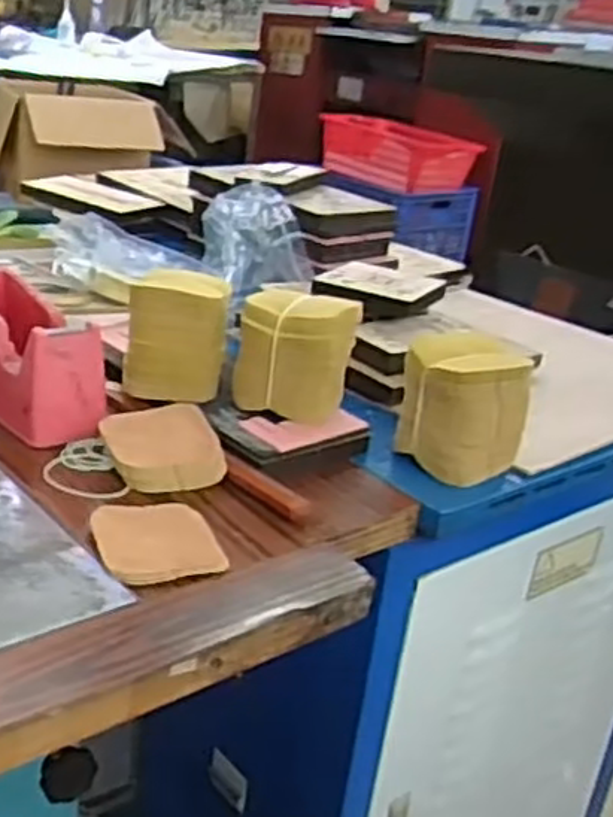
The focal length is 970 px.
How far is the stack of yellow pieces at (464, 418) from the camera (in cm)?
78.9
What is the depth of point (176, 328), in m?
0.791
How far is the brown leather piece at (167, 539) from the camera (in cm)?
65.3
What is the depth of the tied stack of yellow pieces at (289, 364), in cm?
80.2
